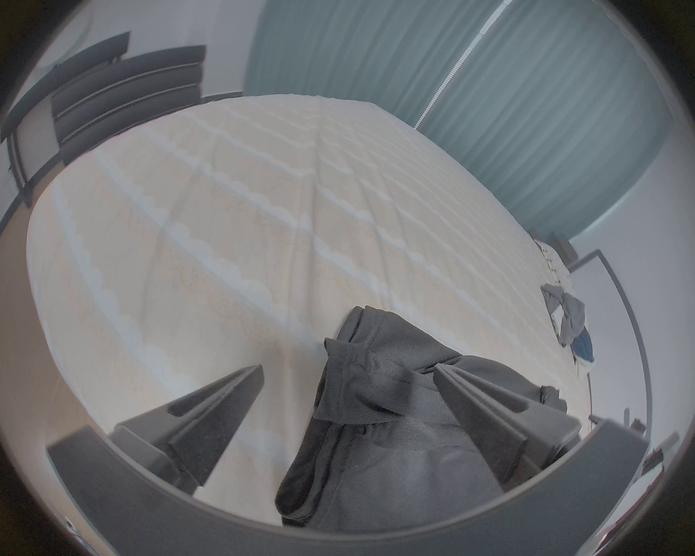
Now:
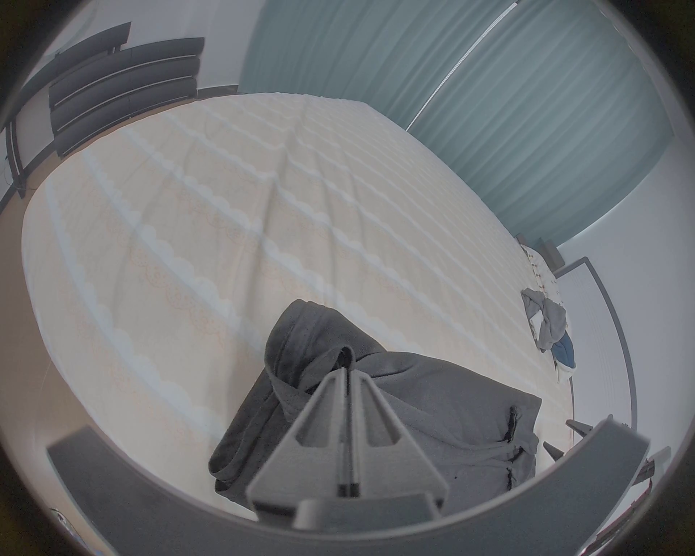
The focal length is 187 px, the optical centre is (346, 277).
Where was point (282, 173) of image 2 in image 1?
[317, 170]
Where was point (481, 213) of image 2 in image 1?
[496, 209]
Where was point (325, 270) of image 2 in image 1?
[377, 269]
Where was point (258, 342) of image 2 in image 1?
[321, 351]
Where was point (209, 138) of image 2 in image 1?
[233, 135]
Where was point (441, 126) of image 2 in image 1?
[449, 124]
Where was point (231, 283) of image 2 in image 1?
[285, 285]
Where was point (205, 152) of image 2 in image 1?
[233, 149]
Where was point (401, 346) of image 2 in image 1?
[453, 345]
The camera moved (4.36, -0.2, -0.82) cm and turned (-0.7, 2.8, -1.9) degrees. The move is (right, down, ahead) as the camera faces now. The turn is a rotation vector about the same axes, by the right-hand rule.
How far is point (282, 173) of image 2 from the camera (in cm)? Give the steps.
Match in image 1: (317, 170)
Lens distortion: too large to triangulate
Estimated depth ≈ 23.1 cm
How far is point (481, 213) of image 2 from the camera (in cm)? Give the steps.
Match in image 1: (496, 209)
Lens distortion: too large to triangulate
Estimated depth ≈ 76.3 cm
